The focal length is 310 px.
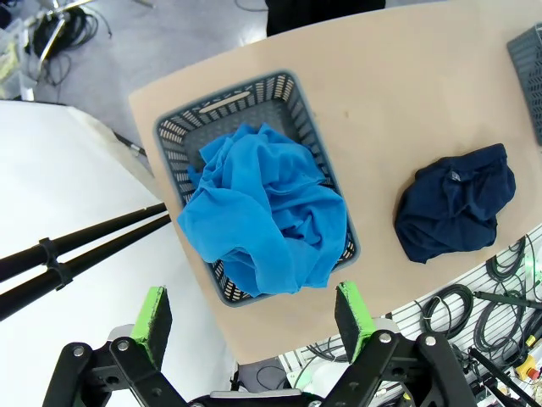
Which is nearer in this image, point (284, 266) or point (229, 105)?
point (284, 266)

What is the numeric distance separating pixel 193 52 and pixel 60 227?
40.96 inches

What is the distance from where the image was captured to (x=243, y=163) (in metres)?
0.332

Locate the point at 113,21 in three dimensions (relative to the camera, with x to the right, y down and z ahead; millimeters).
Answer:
(-844, -988, 1290)

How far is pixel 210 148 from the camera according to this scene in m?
0.426

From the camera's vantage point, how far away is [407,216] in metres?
0.530

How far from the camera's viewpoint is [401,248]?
1.870 feet

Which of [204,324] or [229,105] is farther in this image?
[204,324]

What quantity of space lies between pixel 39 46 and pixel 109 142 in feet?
2.892

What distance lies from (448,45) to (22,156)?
120.9cm

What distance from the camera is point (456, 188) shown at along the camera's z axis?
1.655 feet

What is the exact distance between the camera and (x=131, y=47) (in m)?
1.313

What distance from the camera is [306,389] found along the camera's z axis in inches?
29.08

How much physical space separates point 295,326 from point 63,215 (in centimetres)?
67.4

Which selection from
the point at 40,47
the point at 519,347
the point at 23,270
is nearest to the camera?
the point at 23,270

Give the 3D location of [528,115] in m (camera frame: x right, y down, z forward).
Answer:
(0.642, -0.224, 0.545)

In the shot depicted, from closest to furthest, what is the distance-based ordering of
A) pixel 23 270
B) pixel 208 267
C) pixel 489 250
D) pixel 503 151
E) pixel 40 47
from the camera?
1. pixel 23 270
2. pixel 208 267
3. pixel 503 151
4. pixel 489 250
5. pixel 40 47

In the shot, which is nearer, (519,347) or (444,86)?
(444,86)

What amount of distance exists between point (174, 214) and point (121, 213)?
1.879 ft

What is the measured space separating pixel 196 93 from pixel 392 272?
20.08 inches

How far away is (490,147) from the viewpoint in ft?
1.670

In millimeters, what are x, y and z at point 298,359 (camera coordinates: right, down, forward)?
(75, 407, 750)

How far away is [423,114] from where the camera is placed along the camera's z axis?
1.772 ft
